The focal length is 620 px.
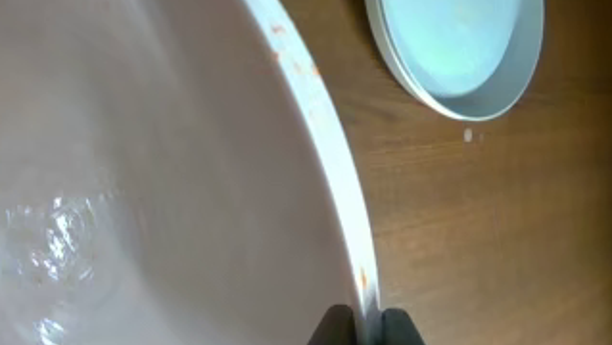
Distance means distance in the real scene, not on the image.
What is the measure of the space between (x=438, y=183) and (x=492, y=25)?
135 millimetres

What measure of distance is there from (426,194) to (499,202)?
0.306ft

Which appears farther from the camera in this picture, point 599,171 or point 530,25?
point 599,171

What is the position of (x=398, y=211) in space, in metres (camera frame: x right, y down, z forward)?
(0.064, 0.026, 0.425)

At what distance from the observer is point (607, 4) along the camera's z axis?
614 mm

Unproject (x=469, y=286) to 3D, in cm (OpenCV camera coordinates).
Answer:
(12.7, 8.7, 48.0)

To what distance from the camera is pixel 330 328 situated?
8.6cm

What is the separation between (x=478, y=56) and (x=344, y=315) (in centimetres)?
41.2

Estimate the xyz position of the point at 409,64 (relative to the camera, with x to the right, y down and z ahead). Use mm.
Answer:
(72, -75, 419)

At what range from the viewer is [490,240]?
1.629 ft

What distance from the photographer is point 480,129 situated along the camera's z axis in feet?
1.578

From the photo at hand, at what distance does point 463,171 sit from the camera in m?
0.471

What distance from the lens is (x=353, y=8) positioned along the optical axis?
39.1cm

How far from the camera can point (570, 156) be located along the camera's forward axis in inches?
22.59

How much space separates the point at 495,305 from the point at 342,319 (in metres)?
0.452

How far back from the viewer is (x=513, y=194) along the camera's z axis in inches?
20.24

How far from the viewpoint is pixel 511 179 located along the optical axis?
1.677ft

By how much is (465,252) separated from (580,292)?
196mm

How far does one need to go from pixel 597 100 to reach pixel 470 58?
225mm
